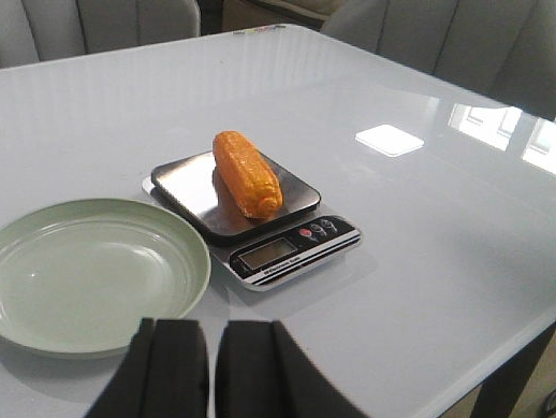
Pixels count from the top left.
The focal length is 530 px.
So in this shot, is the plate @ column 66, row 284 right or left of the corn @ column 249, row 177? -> left
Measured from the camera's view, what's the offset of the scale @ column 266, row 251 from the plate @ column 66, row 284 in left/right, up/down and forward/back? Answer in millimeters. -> right: 175, up: 27, forward: 26
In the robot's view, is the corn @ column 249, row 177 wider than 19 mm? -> Yes.
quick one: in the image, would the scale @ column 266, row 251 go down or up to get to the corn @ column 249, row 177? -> up
